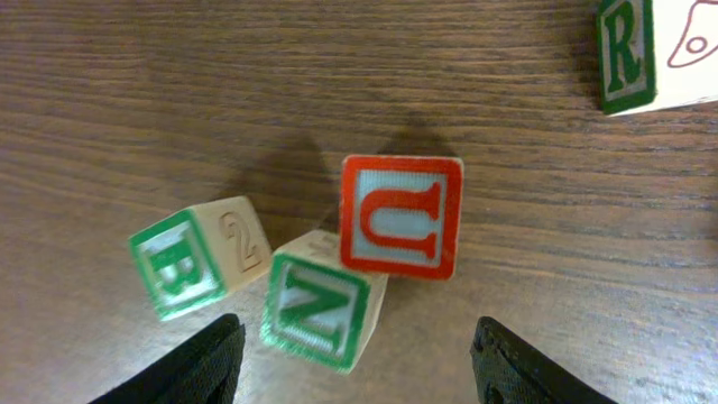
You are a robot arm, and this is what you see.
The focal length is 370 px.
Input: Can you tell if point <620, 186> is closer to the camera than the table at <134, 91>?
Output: yes
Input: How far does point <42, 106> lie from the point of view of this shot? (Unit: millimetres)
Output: about 161 mm
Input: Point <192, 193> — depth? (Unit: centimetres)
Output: about 14.4 cm
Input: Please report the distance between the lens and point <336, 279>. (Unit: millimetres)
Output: about 97 mm
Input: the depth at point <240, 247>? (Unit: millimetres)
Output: about 120 mm
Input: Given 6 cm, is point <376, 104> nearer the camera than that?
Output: no
